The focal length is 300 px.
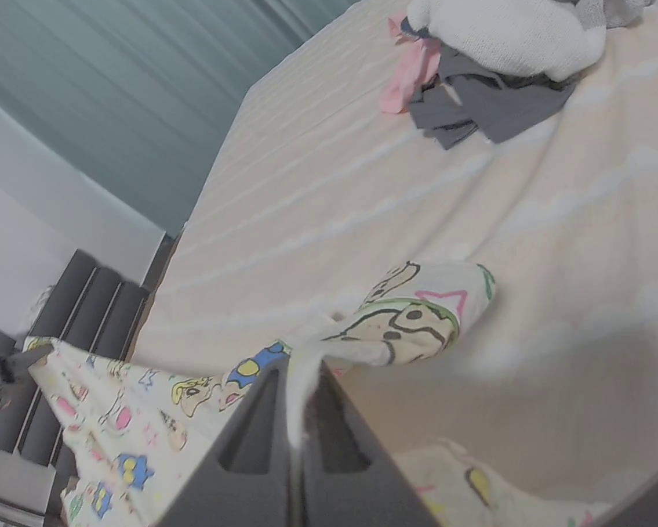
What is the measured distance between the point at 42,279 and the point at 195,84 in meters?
1.41

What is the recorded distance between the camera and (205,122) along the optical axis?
135.3 cm

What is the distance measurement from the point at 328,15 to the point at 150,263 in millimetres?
1851

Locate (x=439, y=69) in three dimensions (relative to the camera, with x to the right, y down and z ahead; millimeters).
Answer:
(93, -147, 201)

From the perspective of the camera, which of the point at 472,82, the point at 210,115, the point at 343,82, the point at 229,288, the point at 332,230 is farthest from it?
the point at 210,115

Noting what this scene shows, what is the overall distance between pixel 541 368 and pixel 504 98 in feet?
0.62

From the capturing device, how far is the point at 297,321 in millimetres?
258

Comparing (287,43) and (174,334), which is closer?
(174,334)

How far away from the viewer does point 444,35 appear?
0.639 feet

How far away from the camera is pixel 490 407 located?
14.2cm

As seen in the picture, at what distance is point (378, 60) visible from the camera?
0.41 m

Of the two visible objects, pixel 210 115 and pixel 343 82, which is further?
pixel 210 115

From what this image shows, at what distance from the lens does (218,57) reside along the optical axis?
3.527ft

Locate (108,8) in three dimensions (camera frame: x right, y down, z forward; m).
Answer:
(-0.959, -1.086, 0.790)

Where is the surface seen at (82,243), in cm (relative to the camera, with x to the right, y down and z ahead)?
(-148.7, -5.7, 146.3)

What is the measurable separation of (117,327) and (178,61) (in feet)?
4.95

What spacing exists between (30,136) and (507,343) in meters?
2.34

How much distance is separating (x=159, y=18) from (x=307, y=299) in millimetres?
1412

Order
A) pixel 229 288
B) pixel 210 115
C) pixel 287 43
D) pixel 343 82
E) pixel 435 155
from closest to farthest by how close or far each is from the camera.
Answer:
pixel 435 155 < pixel 229 288 < pixel 343 82 < pixel 287 43 < pixel 210 115

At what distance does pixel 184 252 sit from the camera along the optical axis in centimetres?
53.1

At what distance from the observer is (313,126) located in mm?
440

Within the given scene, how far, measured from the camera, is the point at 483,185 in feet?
0.67

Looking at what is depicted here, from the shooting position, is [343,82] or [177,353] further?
[343,82]
